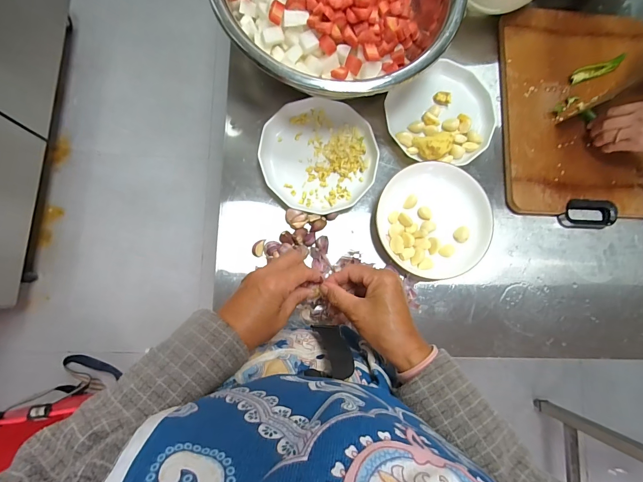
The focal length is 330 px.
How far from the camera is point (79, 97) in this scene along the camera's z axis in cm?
132.6

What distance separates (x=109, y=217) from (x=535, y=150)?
4.652ft

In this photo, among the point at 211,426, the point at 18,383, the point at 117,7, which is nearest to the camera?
the point at 211,426

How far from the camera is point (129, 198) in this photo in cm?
134.2

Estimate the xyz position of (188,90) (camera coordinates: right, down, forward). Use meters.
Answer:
(-0.529, -0.599, 1.354)

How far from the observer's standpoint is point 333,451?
0.551 feet

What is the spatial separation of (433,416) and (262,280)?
8.46 inches

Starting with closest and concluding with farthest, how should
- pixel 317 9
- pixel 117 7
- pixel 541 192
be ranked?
pixel 317 9 → pixel 541 192 → pixel 117 7

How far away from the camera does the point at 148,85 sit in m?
1.348

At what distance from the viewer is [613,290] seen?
0.605 meters

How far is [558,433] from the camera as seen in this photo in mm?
1208

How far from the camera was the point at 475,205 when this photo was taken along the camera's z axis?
1.877 feet

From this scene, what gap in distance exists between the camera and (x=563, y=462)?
3.850 feet

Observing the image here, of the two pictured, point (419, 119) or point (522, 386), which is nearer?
point (419, 119)

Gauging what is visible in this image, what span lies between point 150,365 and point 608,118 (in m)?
0.783

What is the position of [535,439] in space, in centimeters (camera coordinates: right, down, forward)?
(87.4, 81.3, 131.9)

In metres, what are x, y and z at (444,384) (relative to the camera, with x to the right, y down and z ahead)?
(0.119, 0.140, 0.316)

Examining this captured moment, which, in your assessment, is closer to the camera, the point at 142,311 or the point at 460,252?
the point at 460,252

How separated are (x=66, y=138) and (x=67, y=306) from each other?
2.171ft

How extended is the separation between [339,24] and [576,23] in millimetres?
482

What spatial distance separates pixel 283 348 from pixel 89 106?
1447 mm

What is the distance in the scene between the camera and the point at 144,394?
295 millimetres

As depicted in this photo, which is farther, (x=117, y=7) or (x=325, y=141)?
(x=117, y=7)
